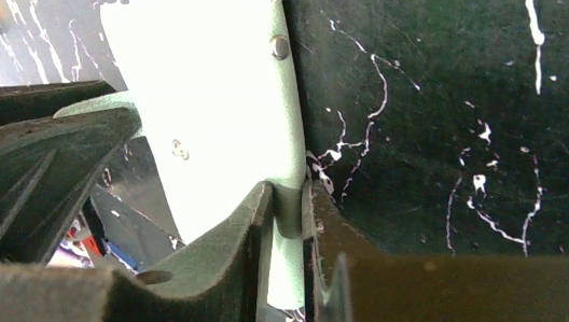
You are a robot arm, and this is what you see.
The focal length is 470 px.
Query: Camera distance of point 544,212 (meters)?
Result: About 0.100 meters
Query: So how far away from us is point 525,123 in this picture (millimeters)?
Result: About 94 millimeters
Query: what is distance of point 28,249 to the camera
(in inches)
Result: About 7.5 inches
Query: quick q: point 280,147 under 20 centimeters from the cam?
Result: Yes
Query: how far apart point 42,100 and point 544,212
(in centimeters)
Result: About 18.1 centimeters
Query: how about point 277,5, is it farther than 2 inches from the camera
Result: Yes
